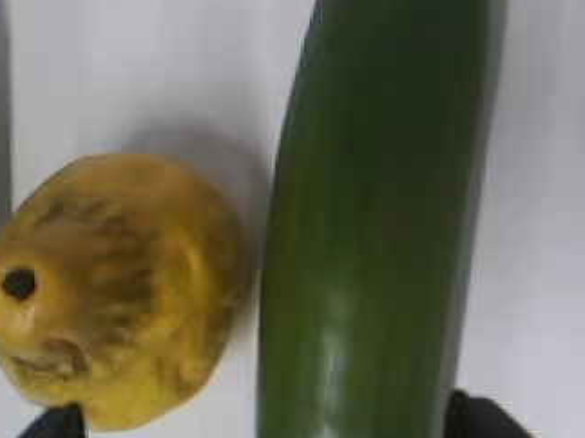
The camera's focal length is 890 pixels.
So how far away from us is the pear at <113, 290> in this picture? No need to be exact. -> Estimated at 19 centimeters.
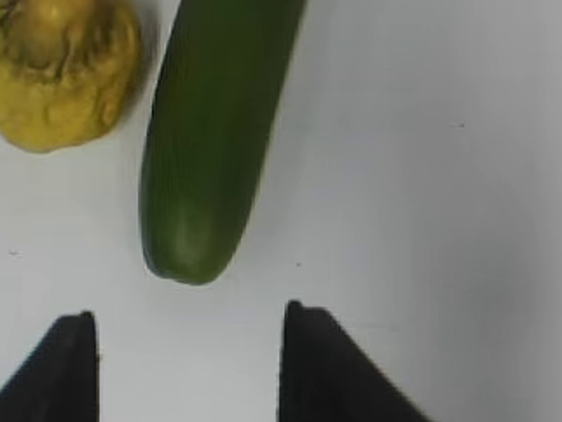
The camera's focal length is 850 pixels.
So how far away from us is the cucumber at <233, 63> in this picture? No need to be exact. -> Estimated at 31 centimeters.
